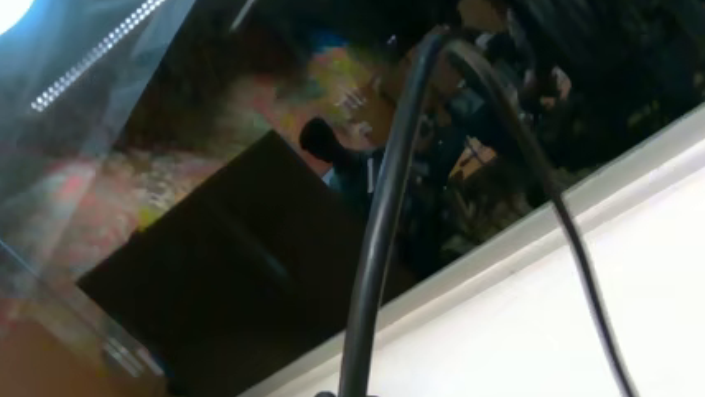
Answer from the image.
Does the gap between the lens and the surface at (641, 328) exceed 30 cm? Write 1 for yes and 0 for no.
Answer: 1
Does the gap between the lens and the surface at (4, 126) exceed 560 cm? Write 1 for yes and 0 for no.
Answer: 0
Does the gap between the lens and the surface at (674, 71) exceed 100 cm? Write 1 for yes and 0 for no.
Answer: 1
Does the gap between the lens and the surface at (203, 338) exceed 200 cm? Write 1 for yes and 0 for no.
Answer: 0
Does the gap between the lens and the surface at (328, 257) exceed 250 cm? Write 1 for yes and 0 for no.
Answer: 0
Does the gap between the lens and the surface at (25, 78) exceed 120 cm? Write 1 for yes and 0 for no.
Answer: 1
